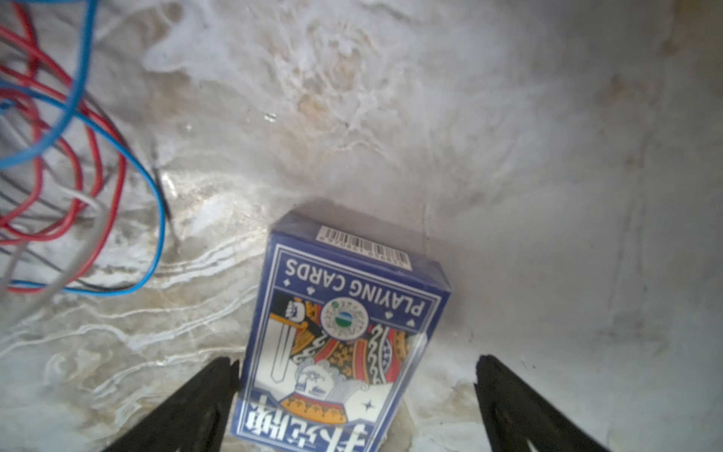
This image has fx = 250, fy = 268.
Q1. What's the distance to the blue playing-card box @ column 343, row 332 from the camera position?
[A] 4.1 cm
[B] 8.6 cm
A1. B

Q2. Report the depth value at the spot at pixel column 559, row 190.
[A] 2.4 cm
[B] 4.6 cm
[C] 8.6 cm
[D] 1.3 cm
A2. C

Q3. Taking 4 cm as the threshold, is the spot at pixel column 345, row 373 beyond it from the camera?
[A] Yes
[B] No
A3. A

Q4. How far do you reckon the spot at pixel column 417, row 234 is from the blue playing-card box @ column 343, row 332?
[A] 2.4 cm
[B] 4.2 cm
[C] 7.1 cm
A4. B

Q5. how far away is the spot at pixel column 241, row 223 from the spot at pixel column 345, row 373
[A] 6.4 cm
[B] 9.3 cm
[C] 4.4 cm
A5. A

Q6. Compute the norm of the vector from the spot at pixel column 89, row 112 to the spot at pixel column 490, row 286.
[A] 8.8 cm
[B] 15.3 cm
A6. B

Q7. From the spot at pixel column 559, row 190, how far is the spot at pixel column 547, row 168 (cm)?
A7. 0.9 cm

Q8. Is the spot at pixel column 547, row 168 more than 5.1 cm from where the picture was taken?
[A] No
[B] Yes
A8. B

